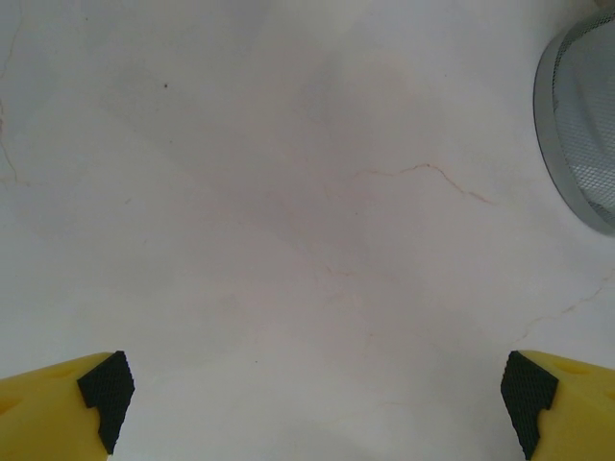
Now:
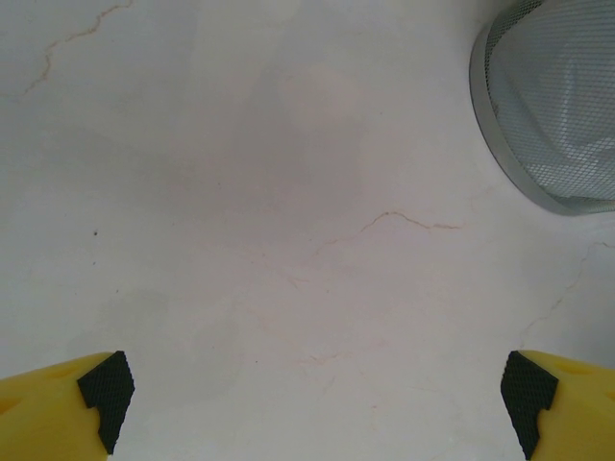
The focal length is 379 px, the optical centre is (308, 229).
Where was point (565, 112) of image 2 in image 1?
out of view
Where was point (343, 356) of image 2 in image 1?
[355, 277]
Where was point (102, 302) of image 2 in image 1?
[156, 146]
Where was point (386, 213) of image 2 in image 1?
[427, 165]
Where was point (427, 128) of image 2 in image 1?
[484, 103]
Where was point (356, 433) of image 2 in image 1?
[348, 351]
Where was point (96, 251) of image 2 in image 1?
[164, 102]
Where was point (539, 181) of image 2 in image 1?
[581, 184]
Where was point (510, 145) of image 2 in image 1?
[561, 142]
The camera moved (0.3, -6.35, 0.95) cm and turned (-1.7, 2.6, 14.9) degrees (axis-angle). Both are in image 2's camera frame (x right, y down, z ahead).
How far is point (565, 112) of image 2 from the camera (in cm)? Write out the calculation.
Same point in image 1: out of view, so can't triangulate
Depth ≈ 26.5 cm
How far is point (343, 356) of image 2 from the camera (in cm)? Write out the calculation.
Same point in image 1: (355, 277)
Lens distortion: small
Corrected for the turn = (355, 277) rotated by (1.7, -2.6, -14.9) degrees = (347, 254)
Disparity in y = 254 - 356 = -102 px
Pixels from centre = 254 - 229 = 25 px
Depth = (focal length * move down - pixels from centre * move ahead) / disparity = (379 * (-6.35) - 25 * 0.95) / (-102) = (-2406.65 - 23.75) / (-102) = -2430.4 / (-102) = 23.8 cm
